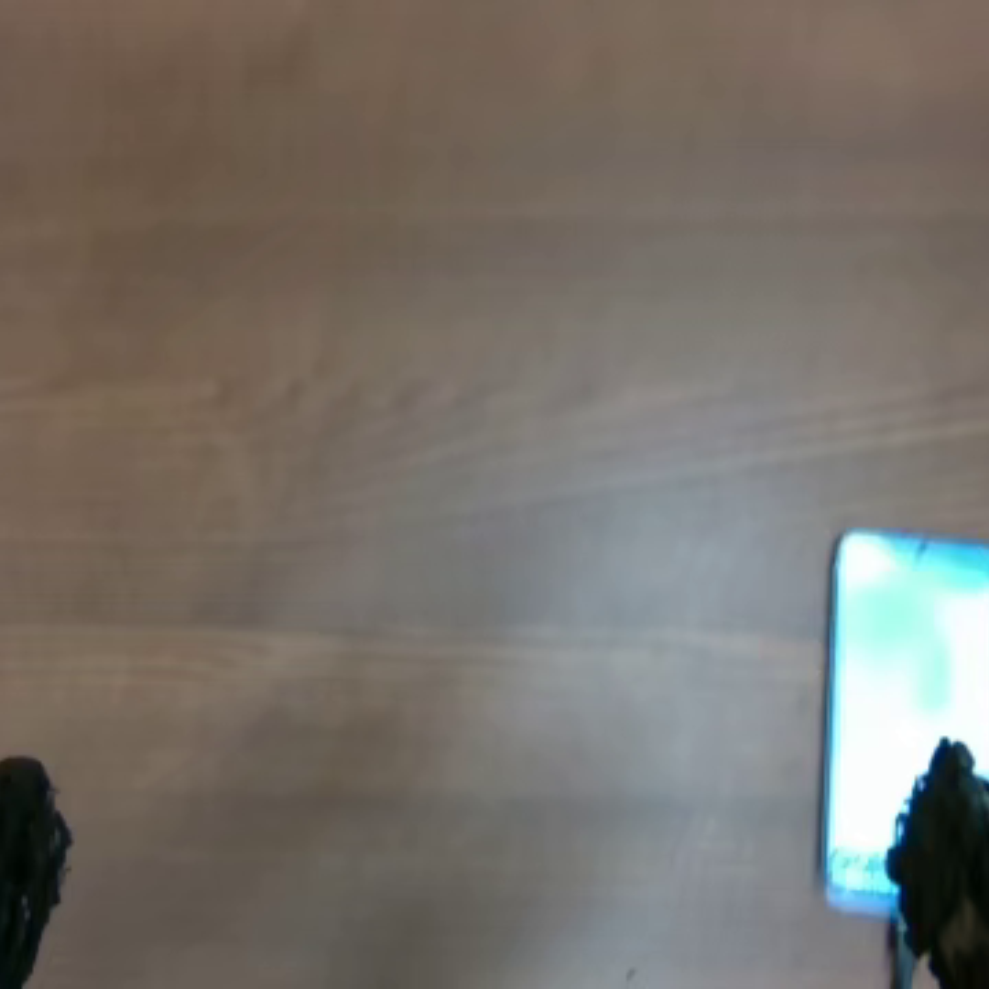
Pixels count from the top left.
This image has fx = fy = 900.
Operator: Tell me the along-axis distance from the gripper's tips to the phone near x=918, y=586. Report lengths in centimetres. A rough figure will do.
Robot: 28
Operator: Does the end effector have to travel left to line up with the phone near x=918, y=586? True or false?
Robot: False
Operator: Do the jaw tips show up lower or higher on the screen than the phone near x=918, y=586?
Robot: Lower
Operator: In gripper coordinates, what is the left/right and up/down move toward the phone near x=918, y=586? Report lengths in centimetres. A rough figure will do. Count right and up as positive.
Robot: (19, -14)
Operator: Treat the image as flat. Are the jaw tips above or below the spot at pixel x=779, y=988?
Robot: Above
